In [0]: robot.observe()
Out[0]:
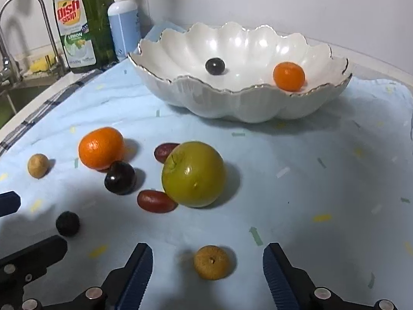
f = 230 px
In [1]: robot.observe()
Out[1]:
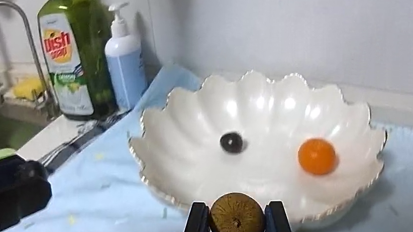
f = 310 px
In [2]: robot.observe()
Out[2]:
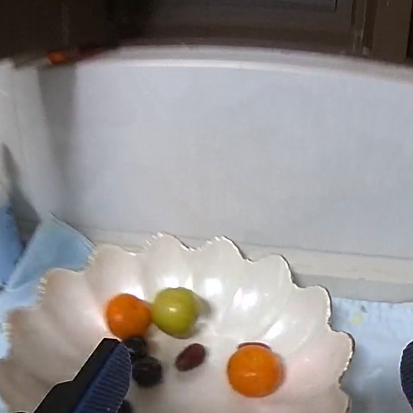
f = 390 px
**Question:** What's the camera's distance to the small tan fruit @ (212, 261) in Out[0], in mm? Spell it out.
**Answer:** one hundred thirty-seven millimetres

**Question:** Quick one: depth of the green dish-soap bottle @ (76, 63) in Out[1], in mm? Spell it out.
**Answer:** four hundred thirty-five millimetres

